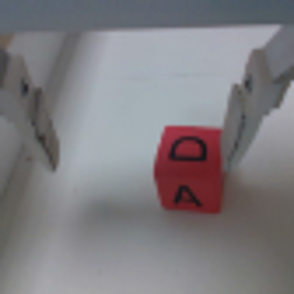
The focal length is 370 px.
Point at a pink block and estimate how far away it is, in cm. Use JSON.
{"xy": [187, 169], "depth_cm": 18.0}
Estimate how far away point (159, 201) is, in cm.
21.6
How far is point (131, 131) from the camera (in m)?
0.249
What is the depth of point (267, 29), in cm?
28.5
